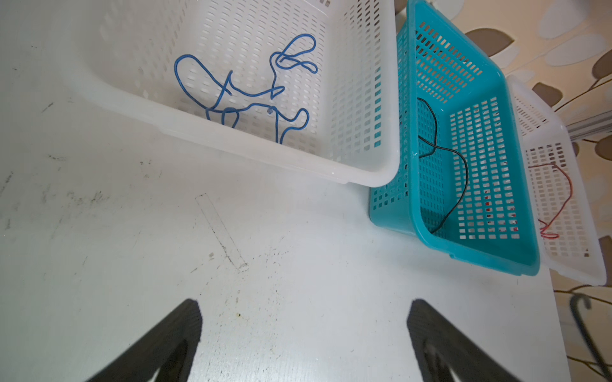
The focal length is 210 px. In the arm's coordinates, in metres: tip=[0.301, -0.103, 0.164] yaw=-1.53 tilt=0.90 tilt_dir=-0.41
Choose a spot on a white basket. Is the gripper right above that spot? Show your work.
White basket: pixel (120, 43)
Spot straight below the gripper: (237, 284)
Gap right in the image: about -0.112 m
Gap up in the image: about 0.162 m
Image right, in the arm's axes = (cos(yaw), sin(yaw)) = (cos(-1.53), sin(-1.53)) = (0.041, -0.999)
Image up, in the arm's axes = (-sin(yaw), cos(yaw)) = (0.999, 0.041)
Move = gap right * image right + gap up * image up = -0.112 * (0.041, -0.999) + 0.162 * (0.999, 0.041) = (0.157, 0.119) m
Target = tip + move = (0.301, -0.103) + (0.157, 0.119) = (0.458, 0.016) m
Distance to move = sqrt(0.157^2 + 0.119^2) = 0.197 m
Lined up (within 0.02 m)? 0.197 >= 0.02, so no
